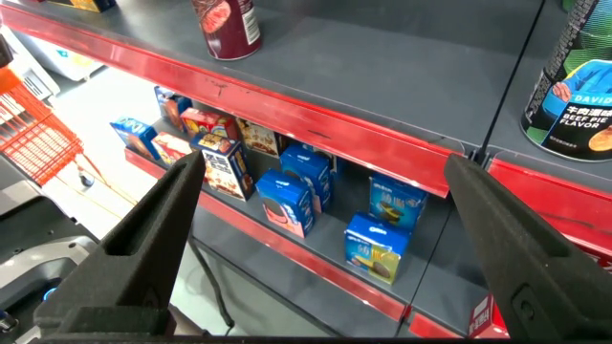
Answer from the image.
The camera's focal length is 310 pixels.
Q1. Measure how far the surface at column 194, row 50 and the surface at column 264, row 16 are from each other.
A1. 10.8 cm

Q2. Compute the norm of the vector from the surface at column 129, row 150 to the surface at column 469, row 79.
A2. 88.2 cm

Q3. how far away is the surface at column 194, row 50 from the camera in this shot
A3. 38.8 cm

Q4. Let me know the depth of the surface at column 315, row 246.
A4. 64.9 cm

